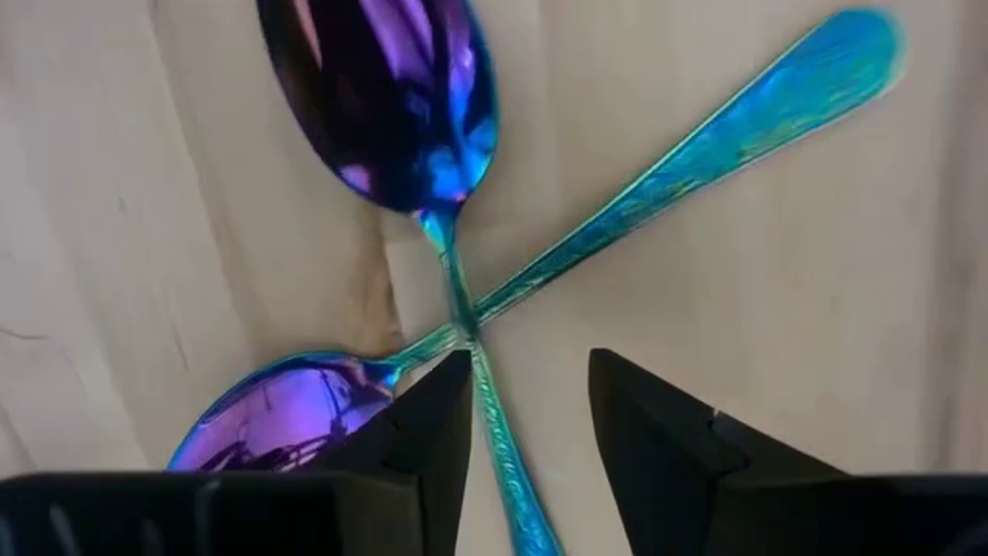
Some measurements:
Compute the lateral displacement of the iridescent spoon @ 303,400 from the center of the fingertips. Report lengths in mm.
Probably 58 mm left.
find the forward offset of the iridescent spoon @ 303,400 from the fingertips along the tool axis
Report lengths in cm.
Around 1.1 cm to go.
